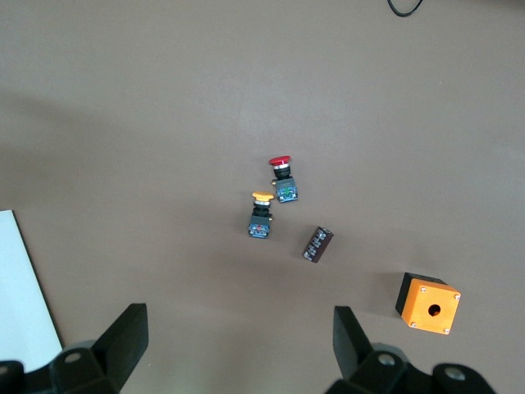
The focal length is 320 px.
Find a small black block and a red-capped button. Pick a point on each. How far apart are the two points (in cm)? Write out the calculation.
Small black block: pixel (317, 243), depth ≈ 56.6 cm
Red-capped button: pixel (283, 176), depth ≈ 55.6 cm
Gap across the image ≈ 13.4 cm
Depth gap = 56.6 - 55.6 = 1.0 cm
Total distance = √(gap across the image² + depth gap²) = √(13.4² + 1.0²) = 13.4 cm
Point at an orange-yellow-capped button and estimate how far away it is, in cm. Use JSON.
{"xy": [261, 215], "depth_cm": 56.7}
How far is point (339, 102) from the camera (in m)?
0.56
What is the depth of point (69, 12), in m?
0.55
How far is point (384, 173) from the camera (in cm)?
57.4
